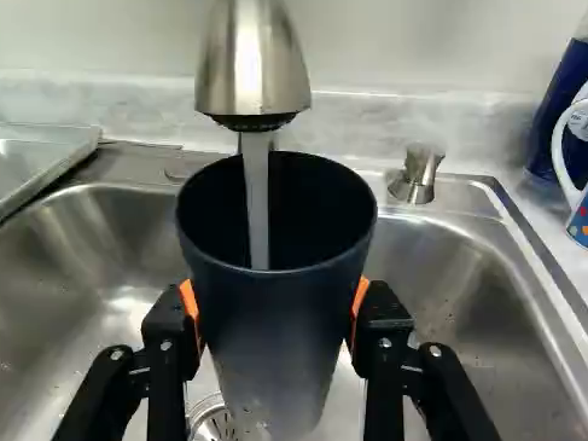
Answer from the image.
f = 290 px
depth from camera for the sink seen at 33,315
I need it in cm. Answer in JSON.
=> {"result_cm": 33.3}
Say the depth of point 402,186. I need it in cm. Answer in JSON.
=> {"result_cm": 35.8}
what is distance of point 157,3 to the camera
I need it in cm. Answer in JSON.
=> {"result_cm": 35.9}
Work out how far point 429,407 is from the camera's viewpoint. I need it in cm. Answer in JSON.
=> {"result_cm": 11.7}
